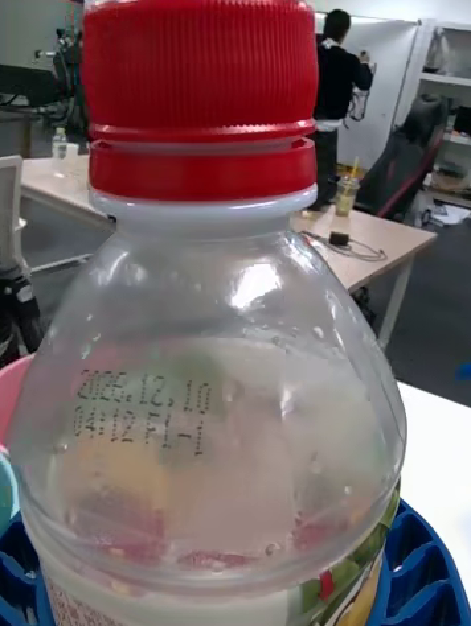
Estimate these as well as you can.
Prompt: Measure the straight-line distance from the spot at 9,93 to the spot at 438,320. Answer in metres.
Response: ~3.1 m

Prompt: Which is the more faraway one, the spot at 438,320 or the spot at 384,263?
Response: The spot at 438,320.

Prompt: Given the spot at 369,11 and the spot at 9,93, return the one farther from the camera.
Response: The spot at 369,11 is the farther one.

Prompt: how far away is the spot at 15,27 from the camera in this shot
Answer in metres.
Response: Around 6.9 m.

